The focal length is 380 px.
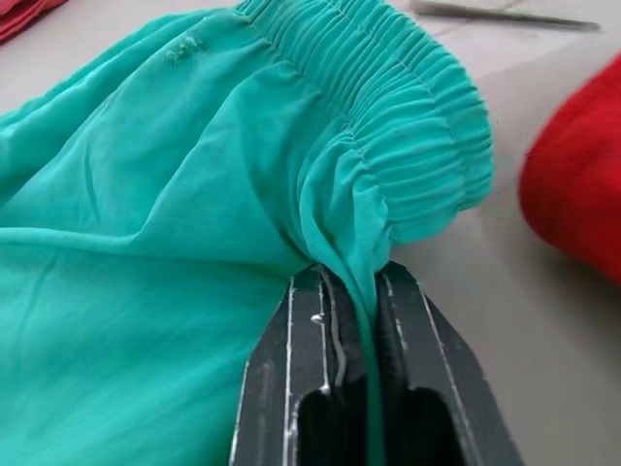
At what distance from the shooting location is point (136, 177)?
4.49 inches

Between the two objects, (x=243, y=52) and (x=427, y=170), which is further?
(x=243, y=52)

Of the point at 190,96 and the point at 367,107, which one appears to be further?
the point at 190,96

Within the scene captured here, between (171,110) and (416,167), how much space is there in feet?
0.269

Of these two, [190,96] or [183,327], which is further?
[190,96]

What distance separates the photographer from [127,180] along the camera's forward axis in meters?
0.115

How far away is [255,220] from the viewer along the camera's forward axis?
99mm

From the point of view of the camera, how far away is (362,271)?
73mm

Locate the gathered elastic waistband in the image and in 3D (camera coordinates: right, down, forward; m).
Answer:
[408,146], at (0.020, -0.018, 0.079)

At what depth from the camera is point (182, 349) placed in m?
0.093

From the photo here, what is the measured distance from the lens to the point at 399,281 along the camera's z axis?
0.238 feet

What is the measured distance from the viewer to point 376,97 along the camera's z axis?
0.090 m

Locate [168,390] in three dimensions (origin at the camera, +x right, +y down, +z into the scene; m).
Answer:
(-0.033, 0.037, 0.086)

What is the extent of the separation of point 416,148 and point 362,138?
0.044 feet

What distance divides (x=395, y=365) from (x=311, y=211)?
1.55 inches

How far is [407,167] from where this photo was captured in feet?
0.258

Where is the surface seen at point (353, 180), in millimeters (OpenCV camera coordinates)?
(9, -11, 82)

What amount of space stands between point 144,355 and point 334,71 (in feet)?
0.296
